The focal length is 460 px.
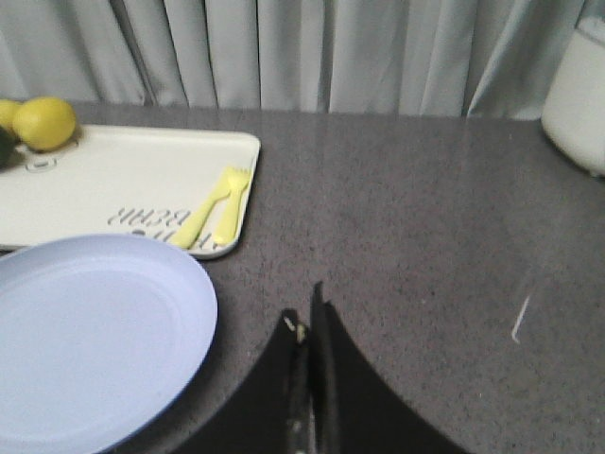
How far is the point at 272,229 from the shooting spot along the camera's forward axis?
0.51 metres

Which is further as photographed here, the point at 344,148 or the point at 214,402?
the point at 344,148

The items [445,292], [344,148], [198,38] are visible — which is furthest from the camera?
[198,38]

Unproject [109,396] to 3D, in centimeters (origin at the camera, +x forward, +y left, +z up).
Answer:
(34.2, 13.9, -13.1)

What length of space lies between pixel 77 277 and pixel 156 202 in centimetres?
13.1

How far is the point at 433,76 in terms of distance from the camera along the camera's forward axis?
715 millimetres

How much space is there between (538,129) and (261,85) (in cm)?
44.4

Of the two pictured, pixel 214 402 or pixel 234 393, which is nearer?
pixel 234 393

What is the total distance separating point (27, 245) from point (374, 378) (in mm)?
463

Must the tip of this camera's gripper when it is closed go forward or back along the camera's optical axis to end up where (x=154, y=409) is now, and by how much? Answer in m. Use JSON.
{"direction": "forward", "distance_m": 0.205}

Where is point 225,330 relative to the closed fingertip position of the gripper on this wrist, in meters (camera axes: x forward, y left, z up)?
(0.278, 0.066, -0.065)

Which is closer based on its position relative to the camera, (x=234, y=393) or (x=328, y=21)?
(x=234, y=393)

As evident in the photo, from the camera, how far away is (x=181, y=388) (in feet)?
1.04

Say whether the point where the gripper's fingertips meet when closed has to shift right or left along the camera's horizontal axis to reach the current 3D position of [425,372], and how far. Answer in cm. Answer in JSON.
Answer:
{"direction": "right", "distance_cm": 9.6}

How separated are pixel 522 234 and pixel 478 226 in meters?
0.04

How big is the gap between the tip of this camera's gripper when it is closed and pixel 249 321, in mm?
296

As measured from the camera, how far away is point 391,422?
68mm

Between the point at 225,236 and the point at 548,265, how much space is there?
329 mm

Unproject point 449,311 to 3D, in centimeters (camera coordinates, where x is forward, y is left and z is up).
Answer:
(41.9, -13.4, -8.6)

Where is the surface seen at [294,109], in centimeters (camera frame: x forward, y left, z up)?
(78.0, 0.9, 17.9)

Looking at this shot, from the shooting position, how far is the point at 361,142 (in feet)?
2.25

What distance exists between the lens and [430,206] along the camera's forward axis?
0.55 m

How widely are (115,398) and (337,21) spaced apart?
0.56 meters

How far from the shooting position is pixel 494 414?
34.0 centimetres

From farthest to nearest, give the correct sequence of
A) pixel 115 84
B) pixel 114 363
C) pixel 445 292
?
pixel 115 84 > pixel 445 292 > pixel 114 363

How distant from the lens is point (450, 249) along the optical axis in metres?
0.49

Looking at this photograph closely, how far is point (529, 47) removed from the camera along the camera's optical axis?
2.292 feet
